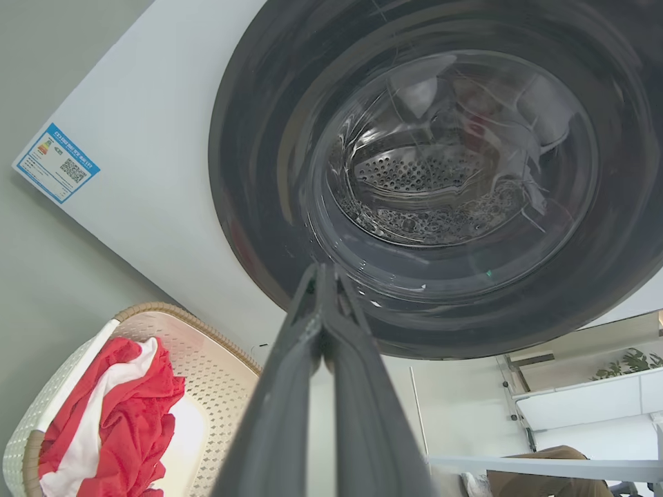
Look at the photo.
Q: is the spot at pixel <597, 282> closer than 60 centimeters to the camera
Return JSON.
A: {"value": true}
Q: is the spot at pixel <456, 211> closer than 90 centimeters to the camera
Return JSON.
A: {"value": true}
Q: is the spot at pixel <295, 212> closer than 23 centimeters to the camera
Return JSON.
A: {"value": false}
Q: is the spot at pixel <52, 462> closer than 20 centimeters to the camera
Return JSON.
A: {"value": false}
